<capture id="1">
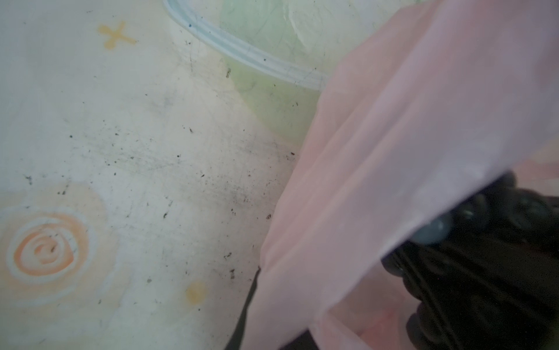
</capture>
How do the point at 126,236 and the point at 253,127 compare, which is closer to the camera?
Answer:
The point at 126,236 is closer to the camera.
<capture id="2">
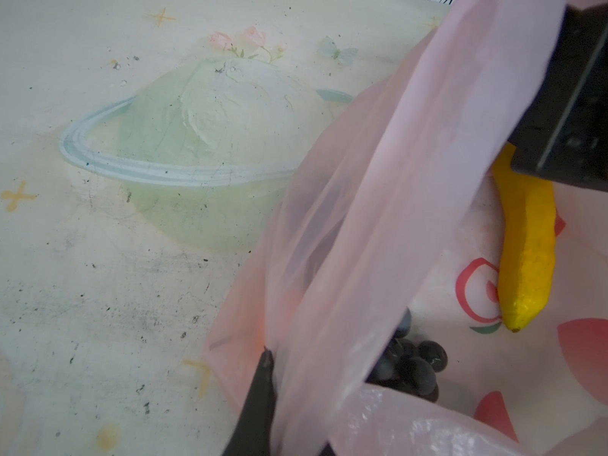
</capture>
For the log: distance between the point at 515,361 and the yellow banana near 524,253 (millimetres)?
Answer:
approx 75 millimeters
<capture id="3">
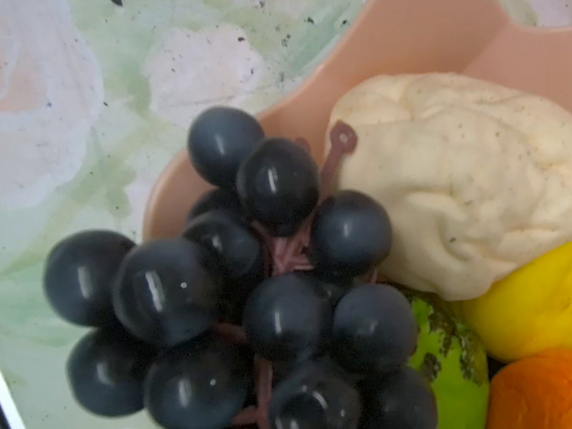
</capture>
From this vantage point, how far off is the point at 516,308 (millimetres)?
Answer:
Somewhere near 131 millimeters.
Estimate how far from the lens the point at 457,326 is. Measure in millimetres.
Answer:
About 130 millimeters.
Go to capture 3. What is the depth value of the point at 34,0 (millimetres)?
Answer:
Looks like 178 millimeters.
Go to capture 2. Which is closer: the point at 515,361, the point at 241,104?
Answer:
That would be the point at 515,361.
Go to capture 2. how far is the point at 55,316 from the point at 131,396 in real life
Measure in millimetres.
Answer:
71 millimeters or so.
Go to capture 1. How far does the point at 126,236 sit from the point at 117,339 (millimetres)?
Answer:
51 millimeters or so.
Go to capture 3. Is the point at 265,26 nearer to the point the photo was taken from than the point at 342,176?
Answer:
no
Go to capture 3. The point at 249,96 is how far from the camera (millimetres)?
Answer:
188 millimeters from the camera.
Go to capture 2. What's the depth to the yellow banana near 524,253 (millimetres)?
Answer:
Roughly 212 millimeters.
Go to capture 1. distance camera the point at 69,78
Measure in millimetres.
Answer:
128 millimeters from the camera.
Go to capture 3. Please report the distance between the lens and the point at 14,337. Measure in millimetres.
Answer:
Approximately 176 millimeters.
